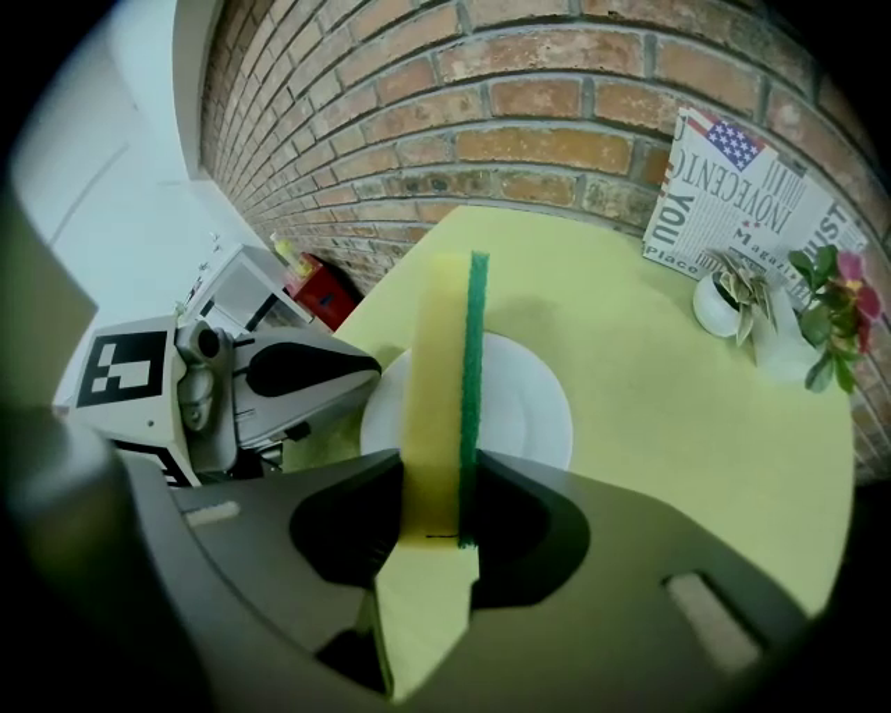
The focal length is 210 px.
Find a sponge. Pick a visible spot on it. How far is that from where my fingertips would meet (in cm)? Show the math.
Where the fingertips would meet: pixel (433, 449), depth: about 10.7 cm
Sponge: pixel (440, 419), depth: about 9.2 cm
Forward = object depth - fingertip depth = 9.2 - 10.7 = -1.5 cm
Right of the fingertips: about 0.4 cm
Down from the fingertips: about -2.1 cm
Straight-line distance = sqrt(forward^2 + right^2 + down^2) = sqrt((-1.5)^2 + 0.4^2 + (-2.1)^2) = 2.6 cm
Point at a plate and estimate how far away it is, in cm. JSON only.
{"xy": [524, 414], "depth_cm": 14.0}
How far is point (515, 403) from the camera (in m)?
0.146
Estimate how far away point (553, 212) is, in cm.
25.1
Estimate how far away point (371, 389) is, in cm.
15.3
